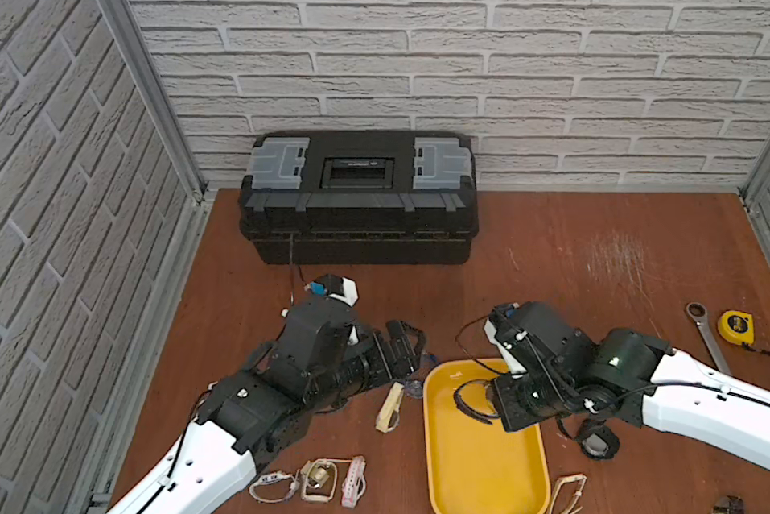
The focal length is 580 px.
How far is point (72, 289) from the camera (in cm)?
86.3
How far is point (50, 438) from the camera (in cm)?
82.1
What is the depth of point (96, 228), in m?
0.920
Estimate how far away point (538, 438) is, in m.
0.831
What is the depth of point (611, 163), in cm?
123.1
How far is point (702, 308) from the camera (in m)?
1.040
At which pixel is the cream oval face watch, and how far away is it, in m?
(566, 503), 0.834 m
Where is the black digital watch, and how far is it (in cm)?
(597, 440), 84.7 cm
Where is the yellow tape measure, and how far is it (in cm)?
(737, 327), 99.7 cm
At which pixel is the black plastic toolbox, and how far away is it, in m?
(339, 196), 0.973 m
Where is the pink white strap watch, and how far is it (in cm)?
(355, 485), 81.7 cm
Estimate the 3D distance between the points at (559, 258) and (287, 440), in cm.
70.4
